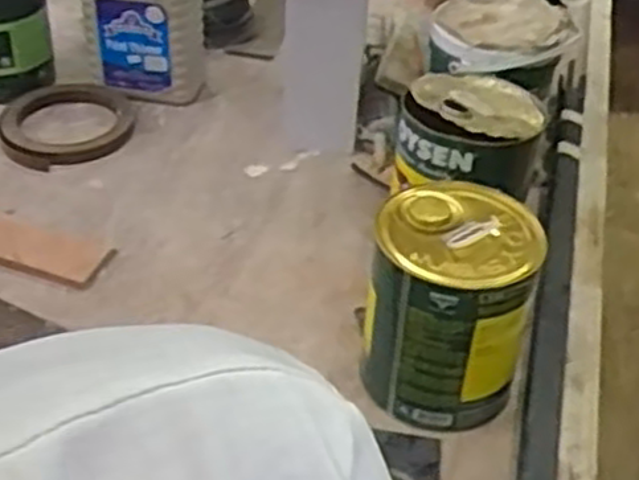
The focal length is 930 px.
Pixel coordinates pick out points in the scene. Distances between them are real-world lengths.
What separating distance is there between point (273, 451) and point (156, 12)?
1.23m

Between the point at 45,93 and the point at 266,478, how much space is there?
1.35 m

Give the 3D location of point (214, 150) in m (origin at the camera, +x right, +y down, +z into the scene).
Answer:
(-0.155, -0.134, 1.376)

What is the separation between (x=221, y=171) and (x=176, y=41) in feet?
0.70

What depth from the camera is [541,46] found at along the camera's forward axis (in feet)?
3.81

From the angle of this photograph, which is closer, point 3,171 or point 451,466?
point 451,466

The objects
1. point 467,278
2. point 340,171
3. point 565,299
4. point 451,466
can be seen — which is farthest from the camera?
point 340,171

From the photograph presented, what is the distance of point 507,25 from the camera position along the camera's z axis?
3.904 feet

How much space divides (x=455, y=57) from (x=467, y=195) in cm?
29.8

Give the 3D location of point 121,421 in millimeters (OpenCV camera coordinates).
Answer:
(-42, 38, 197)

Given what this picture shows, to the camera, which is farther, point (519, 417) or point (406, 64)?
point (406, 64)

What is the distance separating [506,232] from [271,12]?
87.9 centimetres

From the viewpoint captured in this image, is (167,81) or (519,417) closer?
(519,417)

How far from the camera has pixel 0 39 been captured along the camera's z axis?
139.0 centimetres

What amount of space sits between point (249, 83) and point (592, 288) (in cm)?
67.4

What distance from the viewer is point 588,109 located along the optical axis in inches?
55.95

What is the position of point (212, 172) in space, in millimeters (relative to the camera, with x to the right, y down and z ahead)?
(-155, -98, 1340)

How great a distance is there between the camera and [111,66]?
1.46m

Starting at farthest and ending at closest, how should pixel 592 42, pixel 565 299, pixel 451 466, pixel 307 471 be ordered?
pixel 592 42
pixel 565 299
pixel 451 466
pixel 307 471

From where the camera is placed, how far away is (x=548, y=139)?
133.2cm

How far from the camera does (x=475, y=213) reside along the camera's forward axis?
931 mm

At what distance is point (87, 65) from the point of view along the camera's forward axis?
150.8 cm

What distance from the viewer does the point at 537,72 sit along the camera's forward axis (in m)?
1.22
